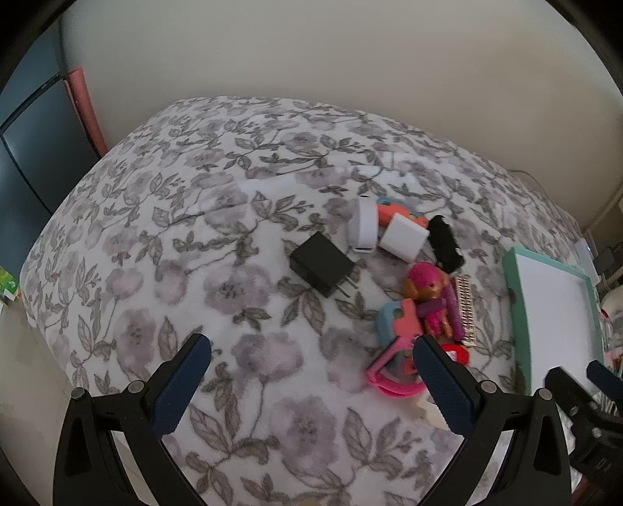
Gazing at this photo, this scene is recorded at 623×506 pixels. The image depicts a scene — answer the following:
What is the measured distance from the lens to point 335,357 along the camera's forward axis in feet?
0.676

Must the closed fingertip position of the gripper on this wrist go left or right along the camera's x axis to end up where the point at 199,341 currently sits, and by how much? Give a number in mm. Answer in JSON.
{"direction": "left", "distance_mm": 49}

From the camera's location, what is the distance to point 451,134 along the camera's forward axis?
0.424 meters

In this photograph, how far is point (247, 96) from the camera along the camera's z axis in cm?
52.0

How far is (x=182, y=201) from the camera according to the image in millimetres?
297

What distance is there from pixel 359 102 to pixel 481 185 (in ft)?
1.080

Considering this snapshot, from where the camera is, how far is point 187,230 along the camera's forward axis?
0.272m

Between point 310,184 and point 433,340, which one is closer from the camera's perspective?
point 433,340

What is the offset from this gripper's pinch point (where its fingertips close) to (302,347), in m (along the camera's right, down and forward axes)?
(-0.007, 0.038, 0.079)

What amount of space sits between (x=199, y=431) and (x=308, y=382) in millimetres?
115

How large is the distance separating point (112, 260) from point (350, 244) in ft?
1.048

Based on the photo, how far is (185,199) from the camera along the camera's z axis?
29.9 centimetres

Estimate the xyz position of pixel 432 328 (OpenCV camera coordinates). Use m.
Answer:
(0.110, 0.055, 0.191)

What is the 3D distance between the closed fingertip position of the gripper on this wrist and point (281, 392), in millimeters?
97

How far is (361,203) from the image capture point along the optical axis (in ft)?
0.781

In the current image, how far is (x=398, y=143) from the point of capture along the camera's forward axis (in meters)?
0.387

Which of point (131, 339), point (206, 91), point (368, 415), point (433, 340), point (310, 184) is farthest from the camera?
point (206, 91)

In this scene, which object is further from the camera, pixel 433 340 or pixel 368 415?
pixel 368 415

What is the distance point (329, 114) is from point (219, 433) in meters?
0.560

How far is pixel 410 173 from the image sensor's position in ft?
1.069

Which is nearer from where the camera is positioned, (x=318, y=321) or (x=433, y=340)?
(x=433, y=340)

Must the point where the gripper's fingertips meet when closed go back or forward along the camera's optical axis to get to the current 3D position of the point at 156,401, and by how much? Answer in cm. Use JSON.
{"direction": "back", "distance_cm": 7.3}

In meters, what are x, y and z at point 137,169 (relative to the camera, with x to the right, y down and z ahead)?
(-0.340, -0.193, 0.350)

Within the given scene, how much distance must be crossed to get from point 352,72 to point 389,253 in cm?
44.6

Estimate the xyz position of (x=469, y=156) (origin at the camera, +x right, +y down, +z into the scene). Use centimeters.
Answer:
(34.4, -24.1, 39.3)

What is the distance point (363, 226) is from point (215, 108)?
0.519 meters

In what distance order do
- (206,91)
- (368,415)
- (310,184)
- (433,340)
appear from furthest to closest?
(206,91), (310,184), (368,415), (433,340)
